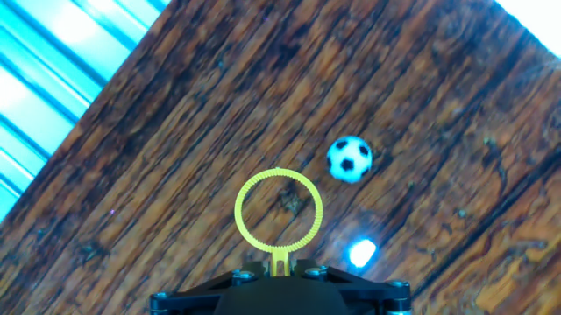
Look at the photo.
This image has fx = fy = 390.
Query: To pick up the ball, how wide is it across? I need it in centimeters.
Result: 3.6 cm.
